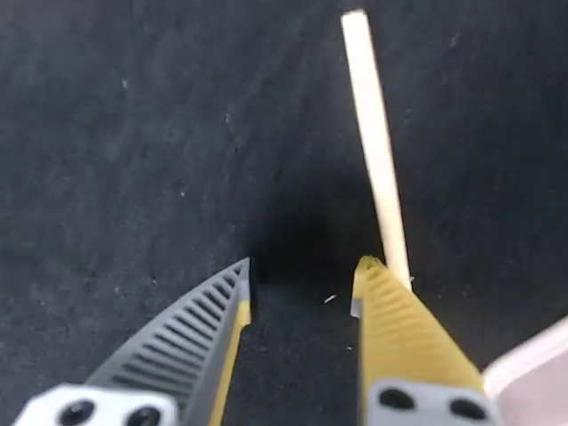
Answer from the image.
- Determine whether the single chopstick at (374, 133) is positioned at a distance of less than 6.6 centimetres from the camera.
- Nope
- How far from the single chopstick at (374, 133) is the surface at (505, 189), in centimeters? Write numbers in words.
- Four centimetres
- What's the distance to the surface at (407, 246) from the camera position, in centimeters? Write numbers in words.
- Eleven centimetres
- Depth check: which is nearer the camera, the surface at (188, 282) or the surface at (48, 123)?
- The surface at (48, 123)
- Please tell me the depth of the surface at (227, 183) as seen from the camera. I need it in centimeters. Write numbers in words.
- Ten centimetres
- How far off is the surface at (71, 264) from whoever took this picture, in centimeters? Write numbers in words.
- Twelve centimetres
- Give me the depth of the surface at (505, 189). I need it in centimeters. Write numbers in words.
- Ten centimetres
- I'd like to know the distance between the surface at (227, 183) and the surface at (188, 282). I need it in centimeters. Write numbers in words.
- Four centimetres
